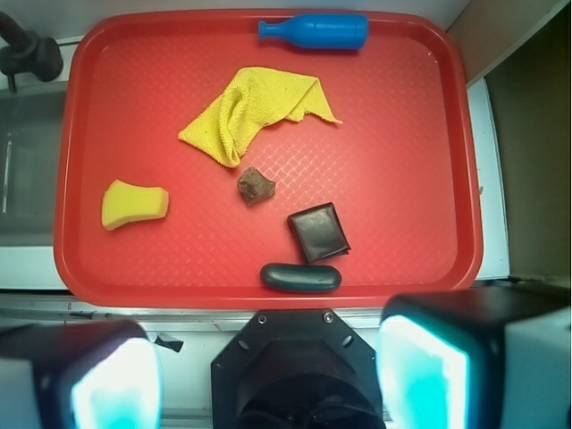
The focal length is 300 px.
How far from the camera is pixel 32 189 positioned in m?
0.287

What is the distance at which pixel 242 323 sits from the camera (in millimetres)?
274

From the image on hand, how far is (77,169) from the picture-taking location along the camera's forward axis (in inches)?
11.12

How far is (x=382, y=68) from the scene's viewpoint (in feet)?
0.966

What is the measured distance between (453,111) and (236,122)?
21.7cm

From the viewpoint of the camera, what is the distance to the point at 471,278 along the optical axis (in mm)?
269

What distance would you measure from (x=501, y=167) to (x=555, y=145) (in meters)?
0.065

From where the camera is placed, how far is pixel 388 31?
296mm

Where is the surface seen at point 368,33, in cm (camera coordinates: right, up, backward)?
(10.1, 19.4, -29.7)

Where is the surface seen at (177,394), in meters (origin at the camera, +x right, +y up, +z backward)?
(-0.089, -0.167, -0.271)

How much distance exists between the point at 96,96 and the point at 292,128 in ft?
0.670

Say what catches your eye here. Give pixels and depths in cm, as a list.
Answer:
- yellow sponge (134,203): 25.5 cm

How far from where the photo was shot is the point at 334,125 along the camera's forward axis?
0.289 m

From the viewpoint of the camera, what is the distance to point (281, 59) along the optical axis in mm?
294

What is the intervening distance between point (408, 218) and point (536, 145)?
132mm
